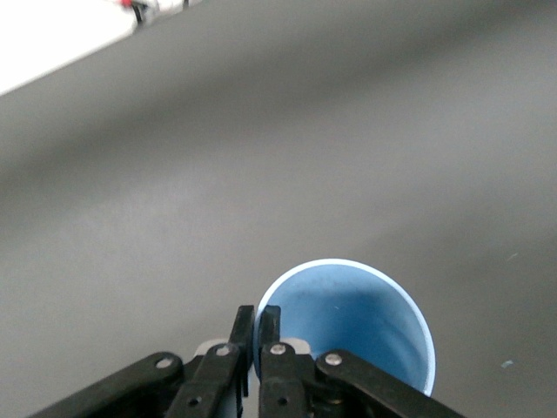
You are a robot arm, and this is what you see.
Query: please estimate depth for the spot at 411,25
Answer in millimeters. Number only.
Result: 448
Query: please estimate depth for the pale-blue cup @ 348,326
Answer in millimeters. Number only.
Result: 191
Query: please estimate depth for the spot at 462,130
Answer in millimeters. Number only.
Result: 454
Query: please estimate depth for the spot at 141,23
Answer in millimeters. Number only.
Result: 462
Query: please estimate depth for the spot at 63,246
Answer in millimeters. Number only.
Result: 488
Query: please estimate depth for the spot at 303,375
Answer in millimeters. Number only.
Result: 112
